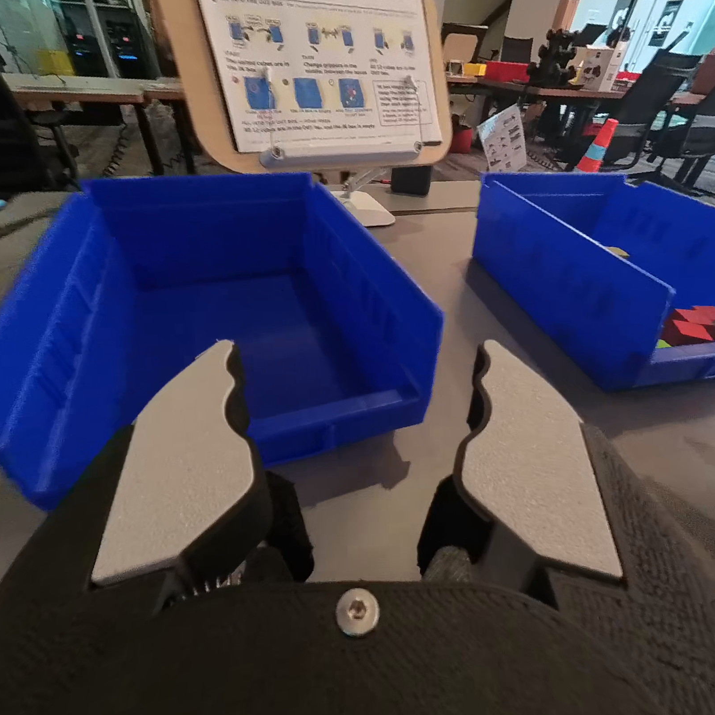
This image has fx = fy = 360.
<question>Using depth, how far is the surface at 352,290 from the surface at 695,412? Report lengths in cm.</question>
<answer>About 30.0 cm</answer>
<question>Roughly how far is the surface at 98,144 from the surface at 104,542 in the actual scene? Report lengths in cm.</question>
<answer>About 481.3 cm</answer>
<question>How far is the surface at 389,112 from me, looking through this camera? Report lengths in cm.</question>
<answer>About 47.0 cm</answer>
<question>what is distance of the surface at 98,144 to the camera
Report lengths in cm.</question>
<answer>About 359.3 cm</answer>
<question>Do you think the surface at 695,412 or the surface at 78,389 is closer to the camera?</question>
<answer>The surface at 78,389</answer>
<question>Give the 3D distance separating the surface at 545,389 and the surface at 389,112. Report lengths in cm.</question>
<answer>About 49.5 cm</answer>
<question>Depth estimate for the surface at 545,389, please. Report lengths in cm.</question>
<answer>About 9.7 cm</answer>
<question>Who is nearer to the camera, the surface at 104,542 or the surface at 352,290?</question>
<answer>The surface at 104,542</answer>
